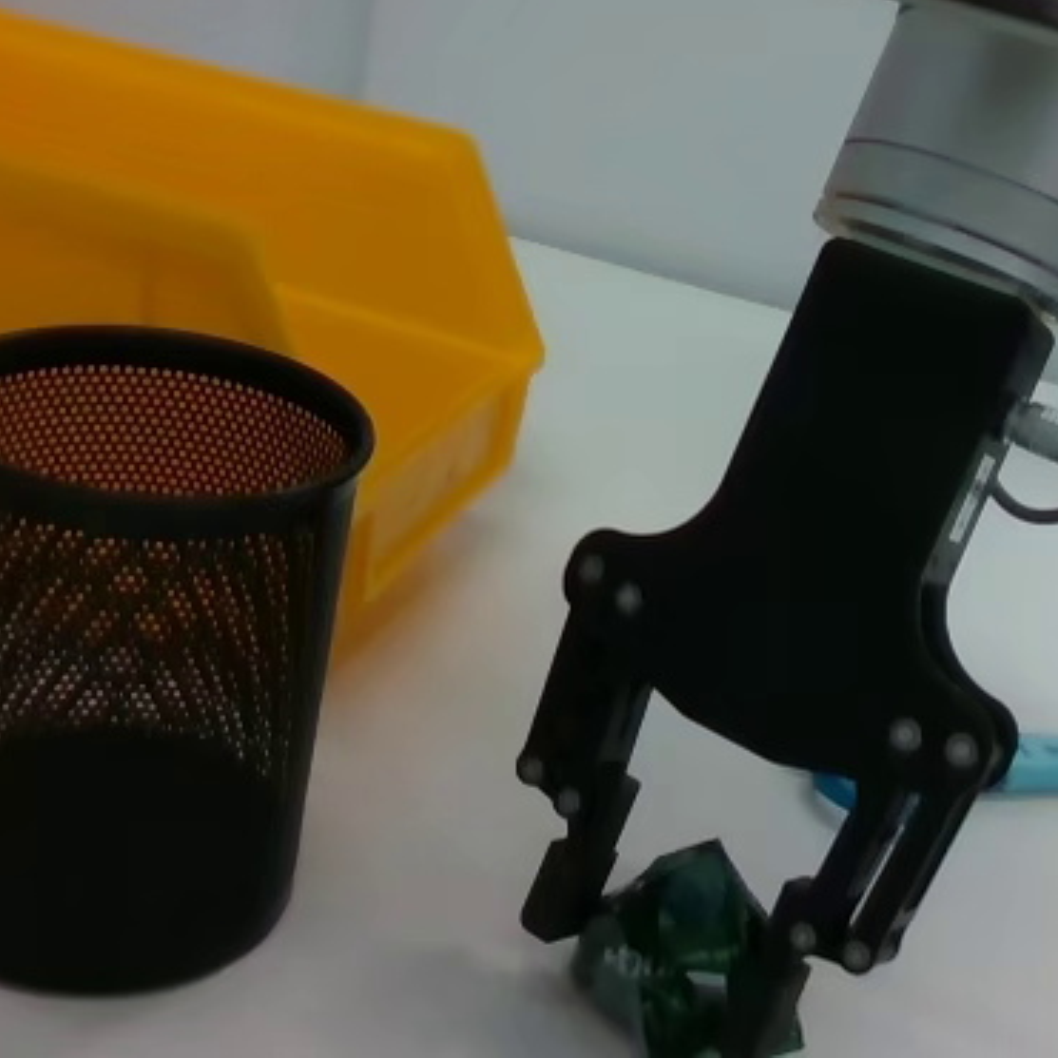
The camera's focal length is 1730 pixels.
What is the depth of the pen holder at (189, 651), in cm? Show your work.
Physical size ≈ 12.8 cm
Edge pixels: (119, 990), (149, 332)
Apparent size = √((149 − 119)² + (990 − 332)²) = 659 px
Distance = focal length × physical size / apparent size = 1730 × 12.8 / 659 = 33.6 cm
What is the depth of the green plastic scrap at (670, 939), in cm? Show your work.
Physical size ≈ 2.8 cm
Edge pixels: (626, 889), (725, 1003)
Apparent size = √((725 − 626)² + (1003 − 889)²) = 151 px
Distance = focal length × physical size / apparent size = 1730 × 2.8 / 151 = 32.1 cm
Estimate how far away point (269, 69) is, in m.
0.79
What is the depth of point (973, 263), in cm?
28.0
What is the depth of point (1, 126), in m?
0.55
